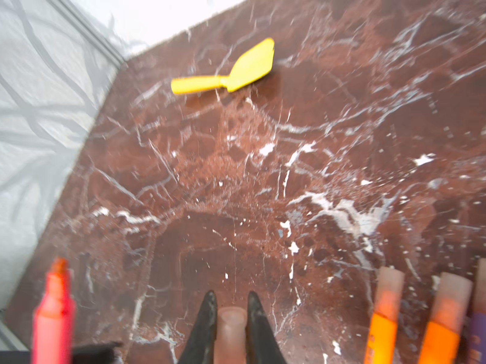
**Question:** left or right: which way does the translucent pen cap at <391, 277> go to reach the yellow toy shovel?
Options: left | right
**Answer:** left

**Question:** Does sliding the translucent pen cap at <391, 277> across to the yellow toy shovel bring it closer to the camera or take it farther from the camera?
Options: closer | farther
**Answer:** farther

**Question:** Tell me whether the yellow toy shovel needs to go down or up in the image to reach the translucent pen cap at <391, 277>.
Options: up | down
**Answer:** down

